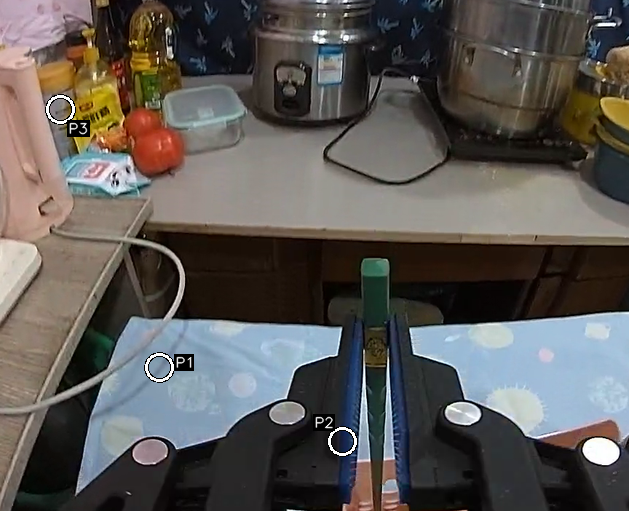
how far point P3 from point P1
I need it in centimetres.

It's about 54.1 cm.

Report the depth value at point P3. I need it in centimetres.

70.6 cm.

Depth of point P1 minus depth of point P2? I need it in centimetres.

The gap is 39.4 cm.

